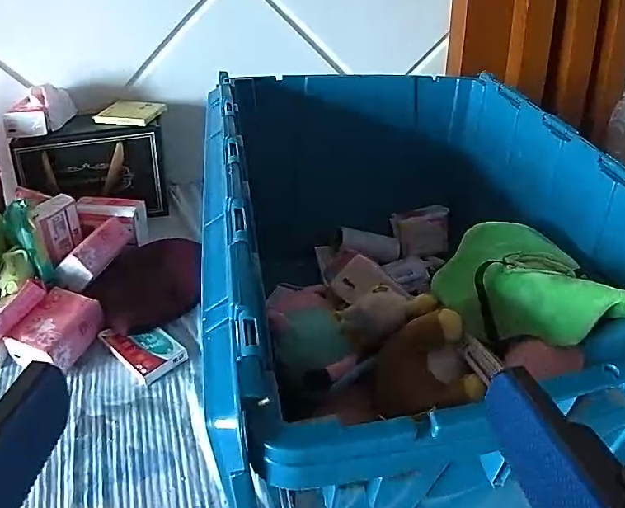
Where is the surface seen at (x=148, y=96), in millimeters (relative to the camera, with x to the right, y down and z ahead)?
(-315, -303, 906)

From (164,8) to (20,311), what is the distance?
59.1cm

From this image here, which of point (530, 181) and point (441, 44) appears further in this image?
point (441, 44)

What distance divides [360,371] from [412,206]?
41.9 centimetres

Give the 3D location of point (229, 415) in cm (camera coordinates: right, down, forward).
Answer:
(-3.4, 6.8, 20.3)

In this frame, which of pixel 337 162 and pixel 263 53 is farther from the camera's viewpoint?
pixel 263 53

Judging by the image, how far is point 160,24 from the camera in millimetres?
837

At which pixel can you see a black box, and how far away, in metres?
(90, 163), 0.812 metres

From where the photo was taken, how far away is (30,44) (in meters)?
0.777

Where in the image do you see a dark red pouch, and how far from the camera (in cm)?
(148, 287), 69.4 cm

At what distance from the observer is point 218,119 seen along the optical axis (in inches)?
20.00

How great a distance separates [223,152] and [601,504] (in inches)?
15.69

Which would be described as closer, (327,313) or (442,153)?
(327,313)

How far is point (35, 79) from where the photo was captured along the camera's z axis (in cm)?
81.6

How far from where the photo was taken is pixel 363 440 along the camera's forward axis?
0.691 ft

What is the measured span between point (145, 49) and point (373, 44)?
45.6 cm

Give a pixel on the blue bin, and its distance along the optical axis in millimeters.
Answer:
(340, 468), 215 millimeters

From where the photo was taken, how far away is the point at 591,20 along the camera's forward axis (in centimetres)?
89.9

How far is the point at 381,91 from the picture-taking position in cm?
69.8

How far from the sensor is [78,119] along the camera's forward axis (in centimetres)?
83.6
